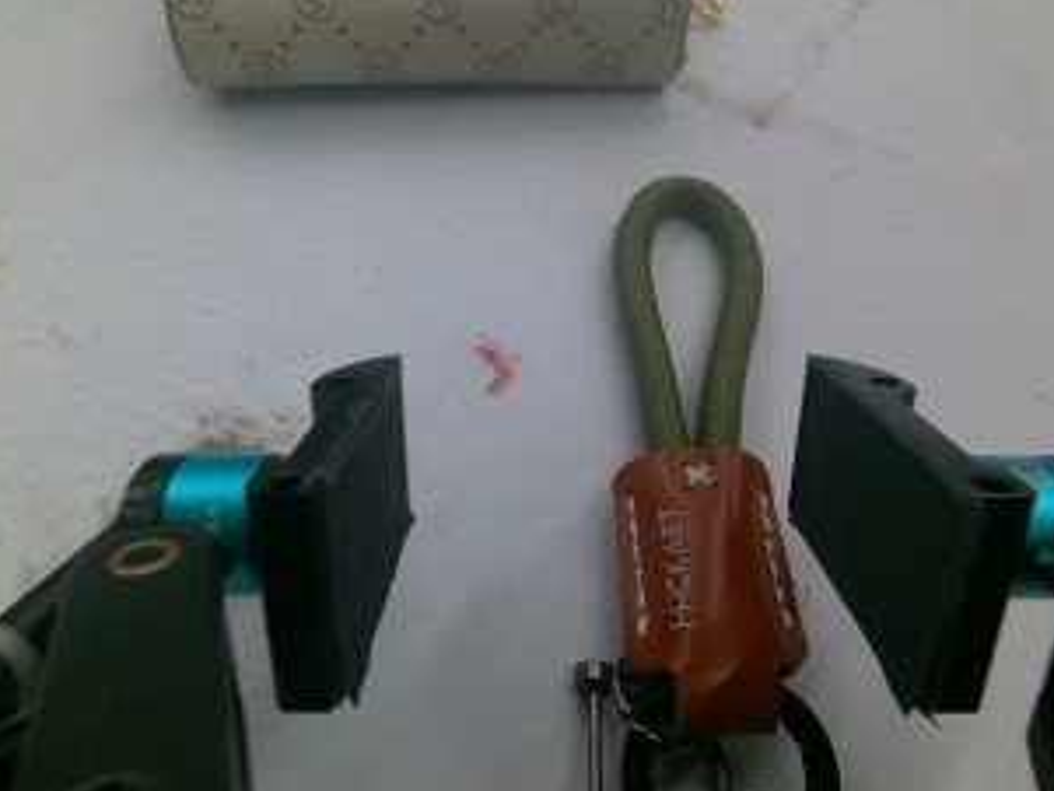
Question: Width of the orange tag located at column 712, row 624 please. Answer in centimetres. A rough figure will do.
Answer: 2

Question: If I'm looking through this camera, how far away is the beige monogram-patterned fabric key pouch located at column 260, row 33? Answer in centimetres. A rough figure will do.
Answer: 15

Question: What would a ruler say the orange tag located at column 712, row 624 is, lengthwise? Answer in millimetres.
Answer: 40

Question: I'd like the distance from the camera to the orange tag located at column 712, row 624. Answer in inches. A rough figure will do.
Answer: 4

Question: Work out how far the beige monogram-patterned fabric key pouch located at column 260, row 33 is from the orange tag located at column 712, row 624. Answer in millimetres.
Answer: 142

